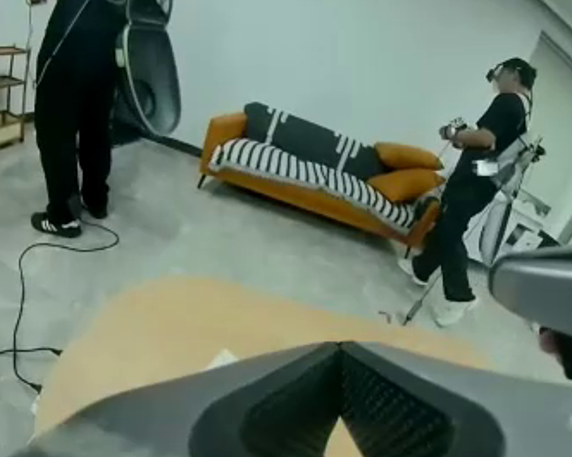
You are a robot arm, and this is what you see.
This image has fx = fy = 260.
estimated 3D distance, the spot at pixel (x=149, y=349) to the spot at pixel (x=421, y=309): 1.4 meters
closer to camera (the spot at pixel (x=381, y=102) vs the spot at pixel (x=149, y=349)): the spot at pixel (x=149, y=349)
lens-to-spot at pixel (x=264, y=273) distance: 1.3 meters
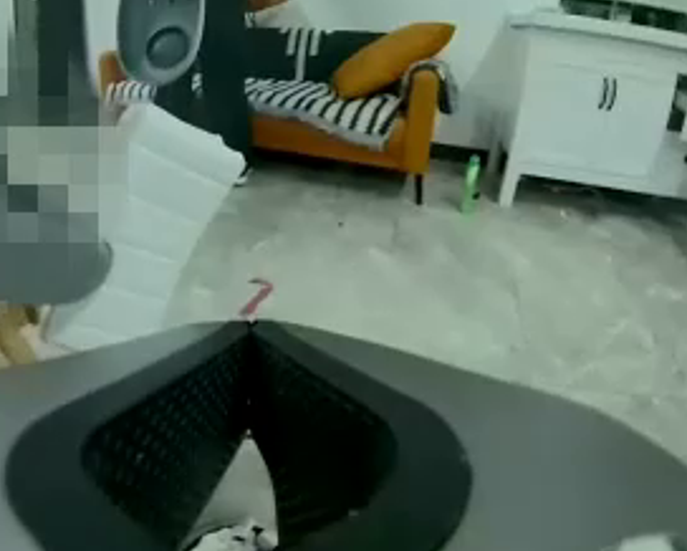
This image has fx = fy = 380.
estimated 3D distance, the spot at pixel (x=274, y=13) to the spot at pixel (x=549, y=385): 2.0 meters
closer to camera (the spot at pixel (x=549, y=385) vs the spot at pixel (x=274, y=13)): the spot at pixel (x=549, y=385)
lens-to-spot at pixel (x=511, y=347) distance: 0.9 meters
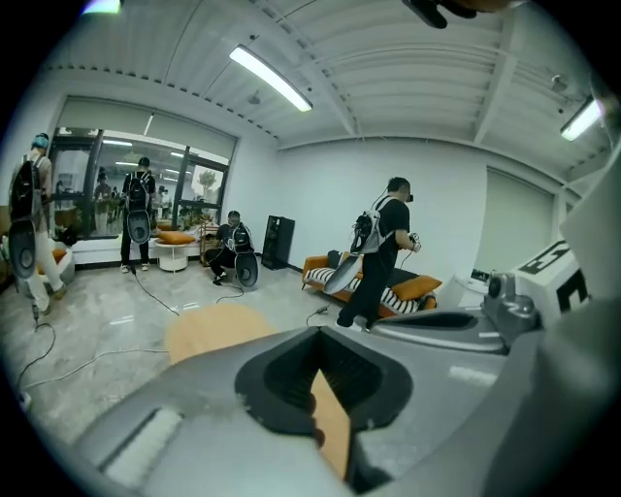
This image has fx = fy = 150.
estimated 3D distance, the spot at pixel (x=244, y=155) to the spot at pixel (x=420, y=256): 3.5 meters
closer to camera (the spot at pixel (x=273, y=284) vs the spot at pixel (x=240, y=262)): the spot at pixel (x=240, y=262)
lens-to-spot at pixel (x=244, y=155) distance: 2.4 meters
